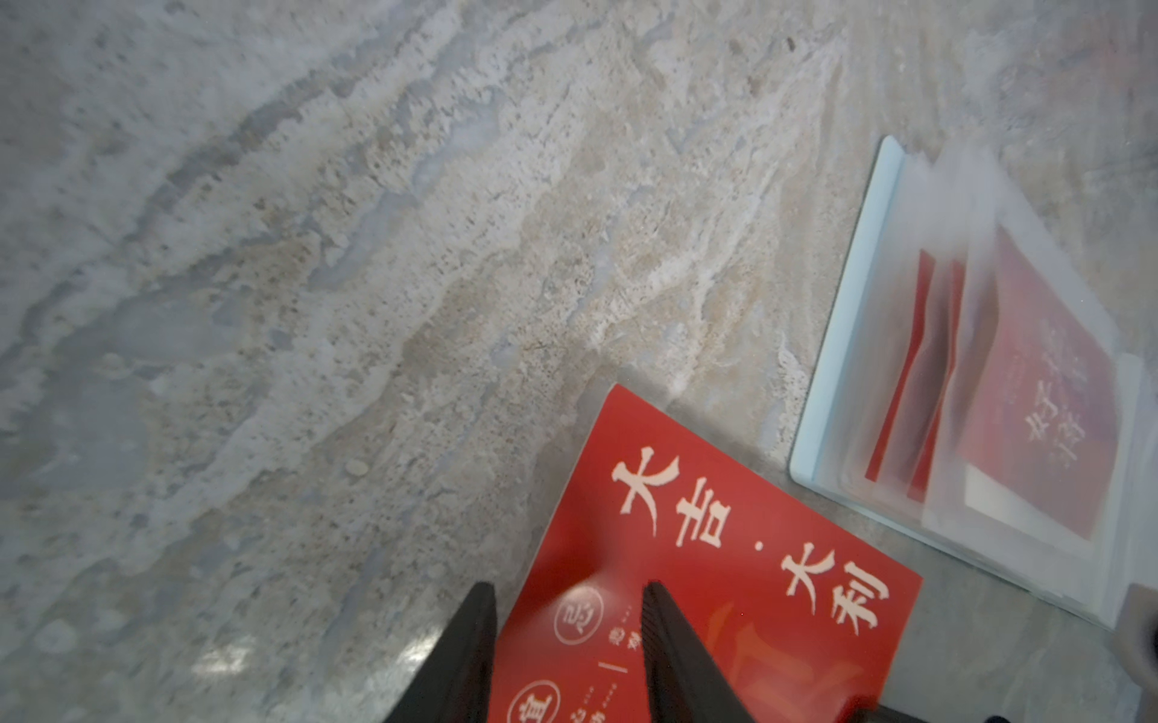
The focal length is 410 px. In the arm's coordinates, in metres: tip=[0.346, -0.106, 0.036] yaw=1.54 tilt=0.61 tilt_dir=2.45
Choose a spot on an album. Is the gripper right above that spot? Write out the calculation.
Album: at (833, 387)
Where the gripper would land: (558, 580)
Error right in the picture ≈ 0.125 m
Error up in the picture ≈ 0.043 m
Picture right, in the arm's axes = (cos(yaw), sin(yaw)) = (cos(1.54), sin(1.54)) = (0.031, 1.000)
Picture up, in the arm's axes = (-sin(yaw), cos(yaw)) = (-1.000, 0.031)
Move = error right × picture right + error up × picture up = 0.125 × (0.031, 1.000) + 0.043 × (-1.000, 0.031) = (-0.039, 0.126) m
Target = tip + move = (0.346, -0.106) + (-0.039, 0.126) = (0.307, 0.020) m
Distance to move = √((-0.039)² + 0.126²) = 0.132 m
Lined up (within 0.02 m)? 0.132 ≥ 0.02, so no
